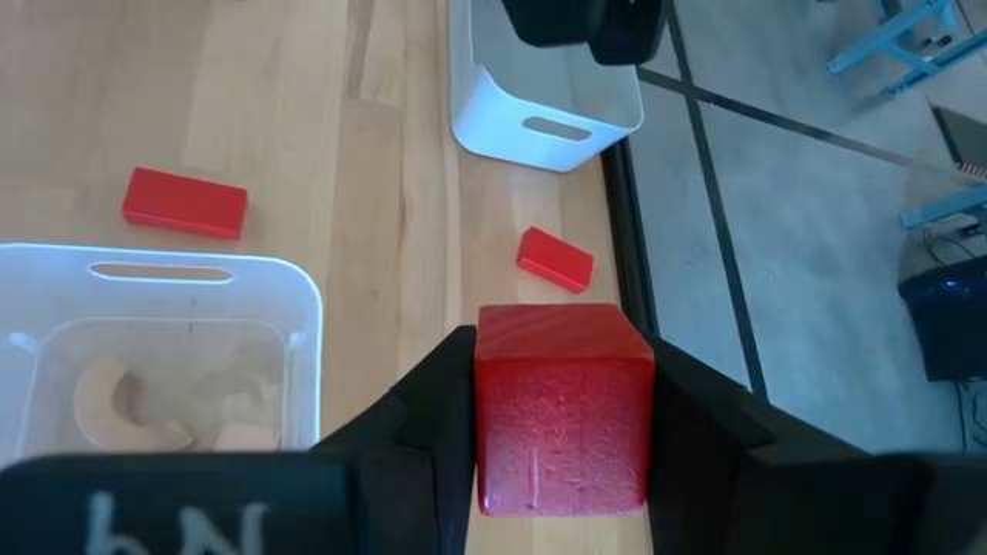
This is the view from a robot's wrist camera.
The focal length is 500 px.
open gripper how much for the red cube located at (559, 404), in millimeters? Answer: 30
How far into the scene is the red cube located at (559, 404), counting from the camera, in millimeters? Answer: 86
